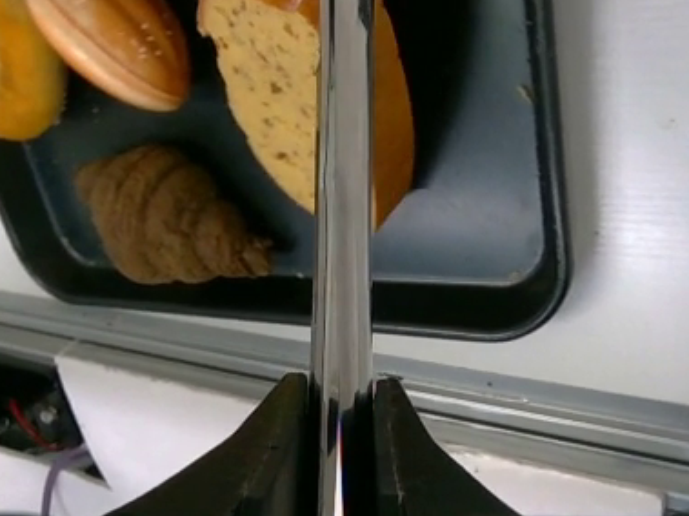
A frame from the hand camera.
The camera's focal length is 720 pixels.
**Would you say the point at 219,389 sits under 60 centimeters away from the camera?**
Yes.

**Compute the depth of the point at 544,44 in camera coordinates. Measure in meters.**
0.238 meters.

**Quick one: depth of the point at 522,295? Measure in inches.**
11.7 inches.

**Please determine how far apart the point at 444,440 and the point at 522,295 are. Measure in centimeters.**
10.2 centimeters.

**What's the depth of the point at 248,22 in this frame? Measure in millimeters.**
258 millimeters.

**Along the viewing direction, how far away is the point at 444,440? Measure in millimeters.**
360 millimeters.

